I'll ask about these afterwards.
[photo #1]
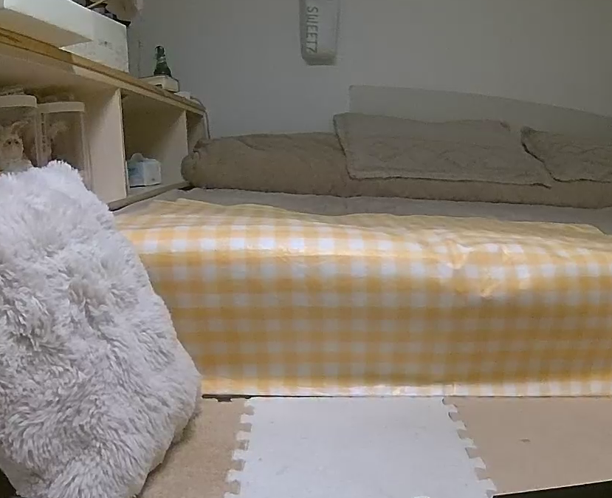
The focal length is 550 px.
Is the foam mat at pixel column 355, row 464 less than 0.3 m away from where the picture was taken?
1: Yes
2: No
2
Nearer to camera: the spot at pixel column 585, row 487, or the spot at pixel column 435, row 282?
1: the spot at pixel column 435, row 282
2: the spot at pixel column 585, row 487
2
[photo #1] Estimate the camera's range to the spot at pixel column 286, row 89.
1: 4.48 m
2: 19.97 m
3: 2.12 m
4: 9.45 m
3
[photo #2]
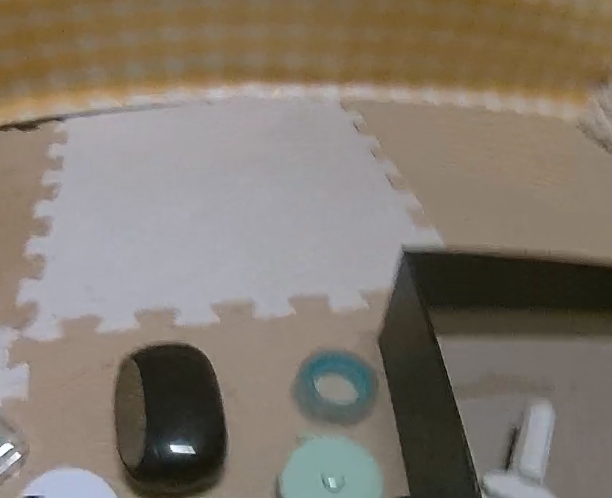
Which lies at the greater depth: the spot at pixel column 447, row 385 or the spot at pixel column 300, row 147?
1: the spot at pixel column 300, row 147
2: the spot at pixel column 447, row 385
1
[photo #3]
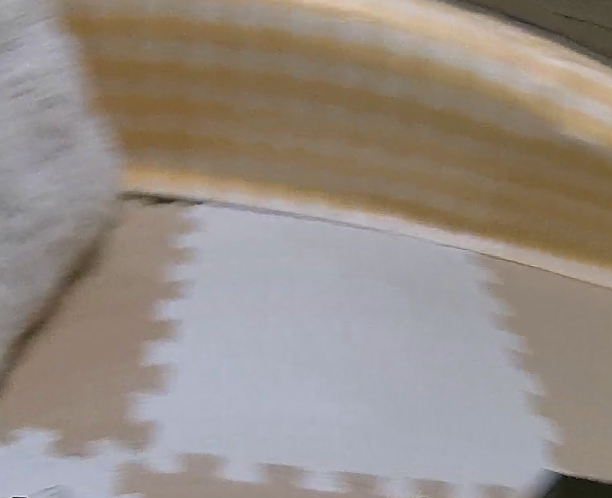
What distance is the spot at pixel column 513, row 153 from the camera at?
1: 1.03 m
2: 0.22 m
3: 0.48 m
3
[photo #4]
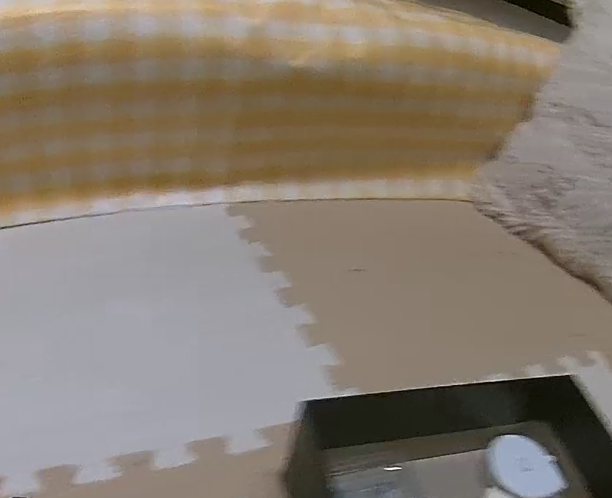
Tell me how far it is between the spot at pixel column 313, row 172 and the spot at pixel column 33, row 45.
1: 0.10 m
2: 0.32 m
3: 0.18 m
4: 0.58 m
2
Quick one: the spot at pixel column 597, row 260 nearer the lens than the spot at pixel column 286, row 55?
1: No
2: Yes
1
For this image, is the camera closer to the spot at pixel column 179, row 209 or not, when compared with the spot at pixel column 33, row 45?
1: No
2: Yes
1
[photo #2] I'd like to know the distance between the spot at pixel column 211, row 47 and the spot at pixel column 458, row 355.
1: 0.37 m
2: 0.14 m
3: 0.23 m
1
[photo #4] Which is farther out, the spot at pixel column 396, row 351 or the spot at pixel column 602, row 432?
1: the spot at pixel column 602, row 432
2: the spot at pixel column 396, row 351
2
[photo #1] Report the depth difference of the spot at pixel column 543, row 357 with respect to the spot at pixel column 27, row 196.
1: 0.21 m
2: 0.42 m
1
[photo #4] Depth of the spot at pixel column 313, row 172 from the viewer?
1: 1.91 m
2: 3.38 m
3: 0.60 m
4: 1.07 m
3
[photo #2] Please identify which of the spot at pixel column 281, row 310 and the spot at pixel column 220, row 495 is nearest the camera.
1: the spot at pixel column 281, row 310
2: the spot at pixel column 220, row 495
2
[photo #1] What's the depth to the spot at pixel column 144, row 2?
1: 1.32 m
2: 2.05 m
2
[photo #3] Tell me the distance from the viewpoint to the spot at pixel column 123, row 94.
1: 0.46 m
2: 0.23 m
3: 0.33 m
1
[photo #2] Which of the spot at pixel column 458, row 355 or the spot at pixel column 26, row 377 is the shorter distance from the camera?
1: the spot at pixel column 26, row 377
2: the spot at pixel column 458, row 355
1
